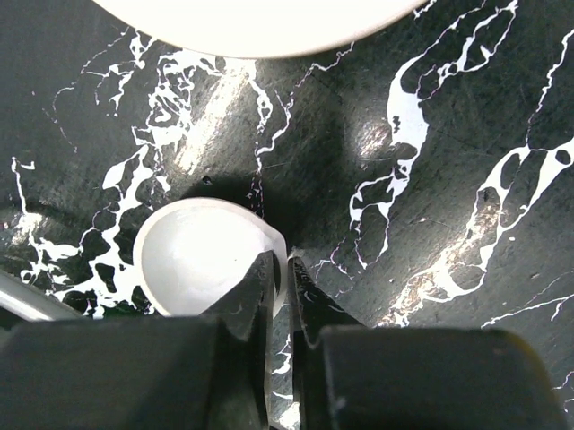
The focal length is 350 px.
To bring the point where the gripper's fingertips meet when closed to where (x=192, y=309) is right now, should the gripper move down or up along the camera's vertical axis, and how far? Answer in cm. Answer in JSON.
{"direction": "down", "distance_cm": 2.4}

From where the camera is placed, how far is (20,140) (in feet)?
0.499

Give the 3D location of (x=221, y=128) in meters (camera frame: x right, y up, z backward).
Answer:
(-0.028, 0.037, -0.144)

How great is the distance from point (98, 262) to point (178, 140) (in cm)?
7.8

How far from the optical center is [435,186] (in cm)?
14.5

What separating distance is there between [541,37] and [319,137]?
0.085 m

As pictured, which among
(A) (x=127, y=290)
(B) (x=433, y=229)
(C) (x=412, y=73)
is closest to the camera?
(C) (x=412, y=73)

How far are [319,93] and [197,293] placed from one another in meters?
0.104

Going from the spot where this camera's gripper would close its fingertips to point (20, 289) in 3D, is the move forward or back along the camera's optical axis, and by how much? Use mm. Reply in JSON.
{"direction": "forward", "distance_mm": 33}

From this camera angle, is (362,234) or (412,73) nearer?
(412,73)

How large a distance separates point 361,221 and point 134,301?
12.3cm

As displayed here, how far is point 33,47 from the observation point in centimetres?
13.7

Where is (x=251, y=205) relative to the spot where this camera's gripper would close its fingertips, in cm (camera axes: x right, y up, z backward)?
(-1.4, 2.5, -0.6)

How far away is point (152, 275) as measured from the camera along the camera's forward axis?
0.515 ft

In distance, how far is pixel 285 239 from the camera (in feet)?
0.525

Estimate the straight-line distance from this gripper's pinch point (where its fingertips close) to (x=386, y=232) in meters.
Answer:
0.047

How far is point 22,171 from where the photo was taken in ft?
0.518

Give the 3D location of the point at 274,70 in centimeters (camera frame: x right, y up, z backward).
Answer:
(-0.5, 5.7, -13.4)

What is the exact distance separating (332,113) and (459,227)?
0.243 ft

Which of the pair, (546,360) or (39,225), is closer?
(546,360)

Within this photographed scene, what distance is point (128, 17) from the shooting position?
72 mm

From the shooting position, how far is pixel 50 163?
0.509ft

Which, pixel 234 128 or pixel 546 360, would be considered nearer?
pixel 546 360

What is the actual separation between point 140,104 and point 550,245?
0.606ft

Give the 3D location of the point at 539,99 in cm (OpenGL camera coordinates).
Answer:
(9.4, 4.5, -13.0)

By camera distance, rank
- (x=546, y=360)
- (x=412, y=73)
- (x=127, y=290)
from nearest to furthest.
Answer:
(x=546, y=360) → (x=412, y=73) → (x=127, y=290)

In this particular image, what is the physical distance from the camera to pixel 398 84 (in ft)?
0.433
